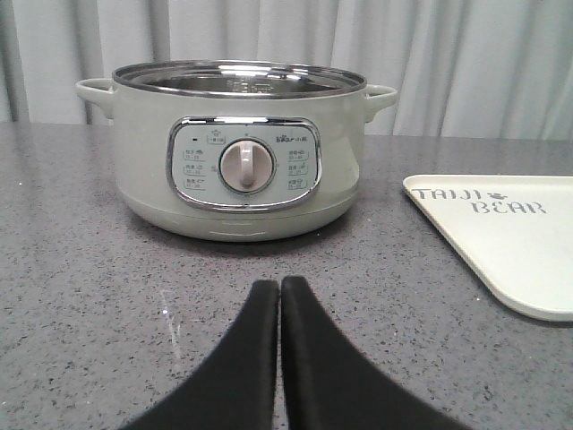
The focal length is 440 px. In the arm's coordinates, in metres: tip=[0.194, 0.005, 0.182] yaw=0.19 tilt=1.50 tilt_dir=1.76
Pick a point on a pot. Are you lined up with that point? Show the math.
Pot: at (235, 151)
Going straight down, the gripper lands: below the image
Gap right in the image ~ -0.024 m
Gap up in the image ~ 0.213 m
Image right, in the arm's axes = (cos(yaw), sin(yaw)) = (cos(0.19), sin(0.19)) = (0.982, 0.189)
Image up, in the arm's axes = (-sin(yaw), cos(yaw)) = (-0.189, 0.982)
Move = gap right * image right + gap up * image up = -0.024 * (0.982, 0.189) + 0.213 * (-0.189, 0.982) = (-0.064, 0.205) m
Goal = tip + move = (0.194, 0.005) + (-0.064, 0.205) = (0.130, 0.210) m
Length of the move = sqrt((-0.064)**2 + 0.205**2) = 0.215 m
Lined up (within 0.02 m)? 0.215 >= 0.02, so no
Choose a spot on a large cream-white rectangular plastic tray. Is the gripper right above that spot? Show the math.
Large cream-white rectangular plastic tray: at (508, 224)
Going straight down, the gripper lands: below the image
Gap right in the image ~ 0.241 m
Gap up in the image ~ 0.289 m
Image right, in the arm's axes = (cos(yaw), sin(yaw)) = (cos(0.19), sin(0.19)) = (0.982, 0.189)
Image up, in the arm's axes = (-sin(yaw), cos(yaw)) = (-0.189, 0.982)
Move = gap right * image right + gap up * image up = 0.241 * (0.982, 0.189) + 0.289 * (-0.189, 0.982) = (0.182, 0.329) m
Goal = tip + move = (0.194, 0.005) + (0.182, 0.329) = (0.376, 0.334) m
Length of the move = sqrt(0.182**2 + 0.329**2) = 0.376 m
Lined up (within 0.02 m)? 0.376 >= 0.02, so no
